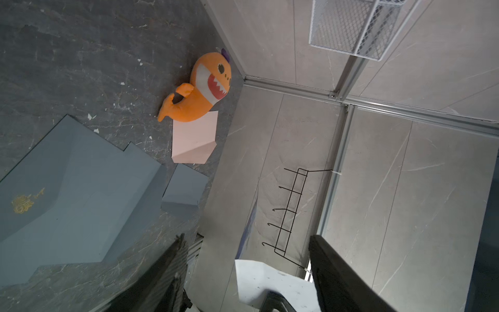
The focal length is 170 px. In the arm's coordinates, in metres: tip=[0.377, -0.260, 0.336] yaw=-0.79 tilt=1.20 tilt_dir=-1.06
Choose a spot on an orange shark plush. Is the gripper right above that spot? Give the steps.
Orange shark plush: at (200, 91)
Going straight down, the gripper lands: left of the image
Offset right in the image ≈ 0.307 m
Offset up in the image ≈ -0.086 m
Image right, in the arm's axes = (cos(yaw), sin(yaw)) = (cos(-0.79), sin(-0.79)) = (0.704, -0.710)
Image up, in the arm's axes = (-sin(yaw), cos(yaw)) = (0.710, 0.704)
Move = offset right × image right + offset up × image up = 0.307 × (0.704, -0.710) + (-0.086) × (0.710, 0.704) = (0.155, -0.279) m
New position = tip + move = (0.377, -0.260) + (0.155, -0.279) = (0.532, -0.539) m
Length of the move = √(0.155² + (-0.279)²) = 0.319 m
Lined up (within 0.02 m)? 0.319 ≥ 0.02, so no
